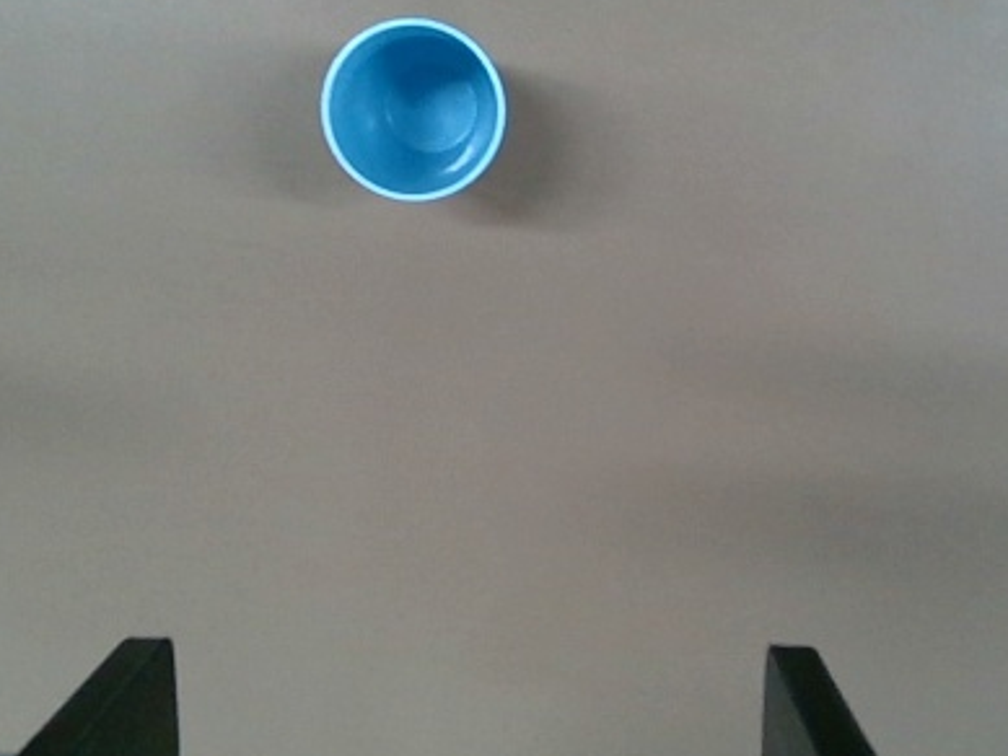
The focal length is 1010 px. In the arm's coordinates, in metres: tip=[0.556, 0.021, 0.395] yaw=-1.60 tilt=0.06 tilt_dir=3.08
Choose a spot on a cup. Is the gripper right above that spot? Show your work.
Cup: at (410, 97)
Spot straight below the gripper: (519, 282)
Gap right in the image ~ -0.057 m
Gap up in the image ~ 0.100 m
Image right, in the arm's axes = (cos(yaw), sin(yaw)) = (cos(-1.60), sin(-1.60)) = (-0.029, -1.000)
Image up, in the arm's axes = (-sin(yaw), cos(yaw)) = (1.000, -0.029)
Move = gap right * image right + gap up * image up = -0.057 * (-0.029, -1.000) + 0.100 * (1.000, -0.029) = (0.102, 0.054) m
Target = tip + move = (0.556, 0.021) + (0.102, 0.054) = (0.658, 0.075) m
Length of the move = sqrt(0.102**2 + 0.054**2) = 0.115 m
Lined up (within 0.02 m)? 0.115 >= 0.02, so no
